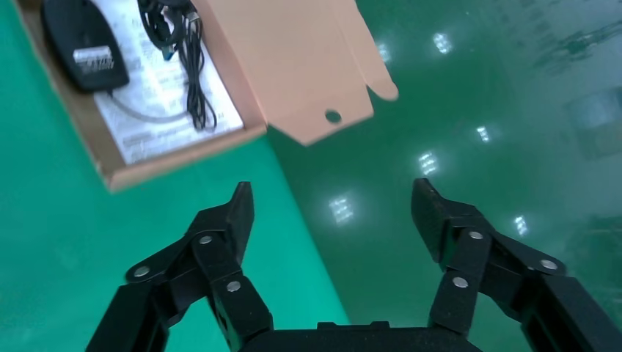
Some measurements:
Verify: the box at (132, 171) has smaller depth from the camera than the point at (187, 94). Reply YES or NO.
YES
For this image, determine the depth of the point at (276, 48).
about 40.8cm
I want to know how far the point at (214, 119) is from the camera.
about 39.9cm
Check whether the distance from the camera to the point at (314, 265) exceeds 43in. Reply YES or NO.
NO
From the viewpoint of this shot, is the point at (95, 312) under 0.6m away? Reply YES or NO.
YES
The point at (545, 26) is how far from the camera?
about 87.8cm
